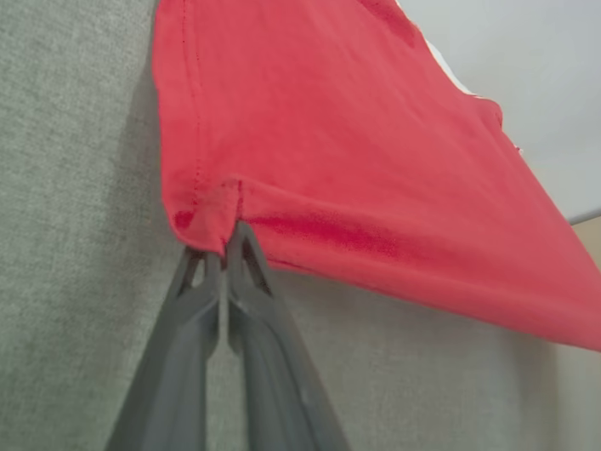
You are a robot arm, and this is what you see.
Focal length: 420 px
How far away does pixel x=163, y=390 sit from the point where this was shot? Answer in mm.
About 60 mm.
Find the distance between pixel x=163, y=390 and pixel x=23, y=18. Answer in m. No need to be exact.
About 0.11 m.
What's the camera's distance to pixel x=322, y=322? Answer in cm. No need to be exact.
About 17 cm.
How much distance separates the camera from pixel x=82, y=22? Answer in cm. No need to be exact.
About 12 cm.
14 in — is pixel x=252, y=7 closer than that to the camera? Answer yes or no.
Yes.
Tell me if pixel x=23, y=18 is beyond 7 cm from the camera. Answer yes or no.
Yes.
